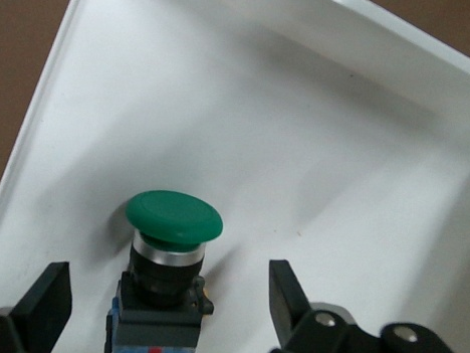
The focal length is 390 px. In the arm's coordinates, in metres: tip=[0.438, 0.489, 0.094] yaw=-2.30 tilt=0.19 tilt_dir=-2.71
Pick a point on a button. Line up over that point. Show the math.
Button: at (173, 224)
Where the gripper would land: (169, 271)
Offset right in the picture ≈ 0.000 m
Offset up in the picture ≈ 0.028 m
Picture right, in the arm's axes = (cos(yaw), sin(yaw)) = (cos(-2.30), sin(-2.30)) = (-0.666, -0.746)
Picture up, in the arm's axes = (-sin(yaw), cos(yaw)) = (0.746, -0.666)
Move = offset right × picture right + offset up × picture up = 0.000 × (-0.666, -0.746) + 0.028 × (0.746, -0.666) = (0.021, -0.019) m
Goal = tip + move = (0.438, 0.489) + (0.021, -0.019) = (0.459, 0.470) m
Length of the move = √(0.021² + (-0.019)²) = 0.028 m
Lined up before the move (within 0.02 m)? 0.028 ≥ 0.02, so no
